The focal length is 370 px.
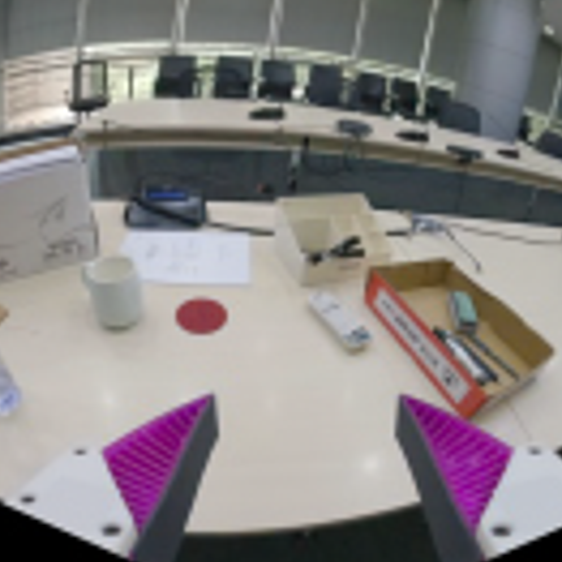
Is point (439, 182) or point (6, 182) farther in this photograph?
point (439, 182)

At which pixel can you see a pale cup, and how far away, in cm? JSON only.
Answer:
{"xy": [113, 289], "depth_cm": 53.8}

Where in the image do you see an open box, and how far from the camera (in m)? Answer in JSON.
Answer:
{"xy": [465, 332], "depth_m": 0.664}

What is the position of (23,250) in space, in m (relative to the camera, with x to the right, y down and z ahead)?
(-0.526, -0.052, 0.625)

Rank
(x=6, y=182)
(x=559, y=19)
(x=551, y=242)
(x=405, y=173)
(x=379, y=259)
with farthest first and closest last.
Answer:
(x=559, y=19) > (x=405, y=173) > (x=551, y=242) > (x=379, y=259) > (x=6, y=182)

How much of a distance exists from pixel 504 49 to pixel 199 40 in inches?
157.62

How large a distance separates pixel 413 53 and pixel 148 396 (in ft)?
21.445

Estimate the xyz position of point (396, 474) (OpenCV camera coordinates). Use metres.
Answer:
(0.146, 0.256, 0.429)

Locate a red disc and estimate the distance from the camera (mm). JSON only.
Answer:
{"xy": [203, 319], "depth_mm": 641}

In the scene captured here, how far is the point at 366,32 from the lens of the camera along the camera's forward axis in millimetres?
4766

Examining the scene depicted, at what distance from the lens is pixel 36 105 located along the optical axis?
3.975 m

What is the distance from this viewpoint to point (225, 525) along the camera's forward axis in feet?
1.170

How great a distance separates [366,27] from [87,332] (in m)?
5.975

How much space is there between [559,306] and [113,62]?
5401mm

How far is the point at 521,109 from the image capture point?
371.6 centimetres

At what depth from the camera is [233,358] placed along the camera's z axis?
57.6 cm

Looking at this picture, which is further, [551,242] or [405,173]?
[405,173]

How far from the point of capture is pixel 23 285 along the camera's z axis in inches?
24.98

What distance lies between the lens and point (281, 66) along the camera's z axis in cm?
458.7

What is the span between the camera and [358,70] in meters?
5.139
